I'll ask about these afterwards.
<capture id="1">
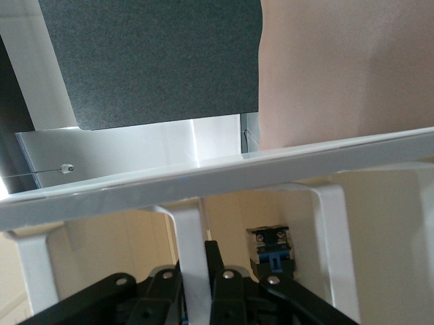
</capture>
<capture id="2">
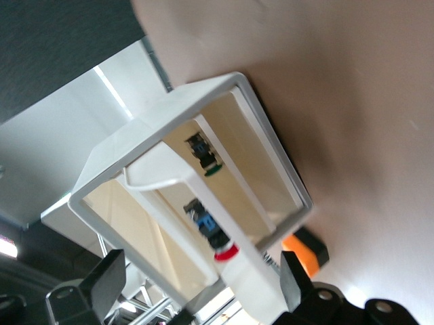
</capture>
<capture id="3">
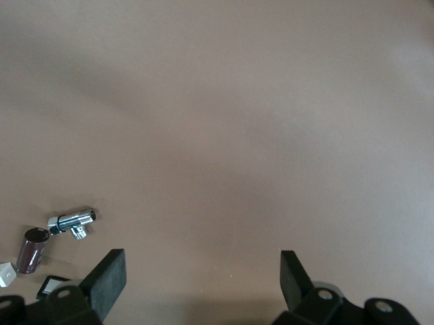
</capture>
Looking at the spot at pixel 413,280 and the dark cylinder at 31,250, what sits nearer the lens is the dark cylinder at 31,250.
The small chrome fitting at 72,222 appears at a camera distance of 0.357 m.
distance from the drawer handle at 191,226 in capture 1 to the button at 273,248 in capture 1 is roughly 0.112 m
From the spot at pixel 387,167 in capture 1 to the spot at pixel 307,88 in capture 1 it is 0.229 m.
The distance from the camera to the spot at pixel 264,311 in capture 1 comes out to 0.109 m.
